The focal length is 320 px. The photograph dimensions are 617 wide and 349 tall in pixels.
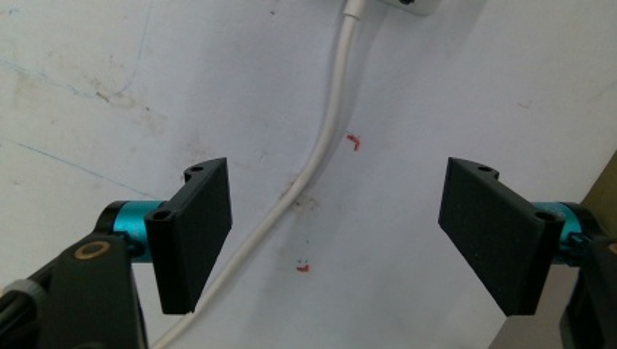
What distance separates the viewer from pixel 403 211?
0.21m

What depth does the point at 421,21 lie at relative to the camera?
183 mm

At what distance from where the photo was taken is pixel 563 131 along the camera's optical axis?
0.620 ft

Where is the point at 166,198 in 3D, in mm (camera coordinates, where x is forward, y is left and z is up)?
(227, 103, -17)

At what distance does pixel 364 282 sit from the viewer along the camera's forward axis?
225 millimetres

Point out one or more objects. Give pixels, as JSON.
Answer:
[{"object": "round white cable", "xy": [320, 146]}]

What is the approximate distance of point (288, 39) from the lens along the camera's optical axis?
19.4 cm

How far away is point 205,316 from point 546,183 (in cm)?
25.8

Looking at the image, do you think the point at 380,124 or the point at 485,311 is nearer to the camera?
the point at 380,124

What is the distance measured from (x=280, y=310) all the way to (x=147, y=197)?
12.9 centimetres

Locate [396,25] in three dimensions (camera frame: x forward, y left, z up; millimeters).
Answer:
(186, -52, 88)

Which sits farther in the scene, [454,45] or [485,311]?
[485,311]

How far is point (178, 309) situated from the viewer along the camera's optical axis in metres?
0.08

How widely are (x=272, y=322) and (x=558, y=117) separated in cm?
23.6

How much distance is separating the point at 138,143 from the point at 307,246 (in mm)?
139

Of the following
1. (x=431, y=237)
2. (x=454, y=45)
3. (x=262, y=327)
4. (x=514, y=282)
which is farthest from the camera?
(x=262, y=327)

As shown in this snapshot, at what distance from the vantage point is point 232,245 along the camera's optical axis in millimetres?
230

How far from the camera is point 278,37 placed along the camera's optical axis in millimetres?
194
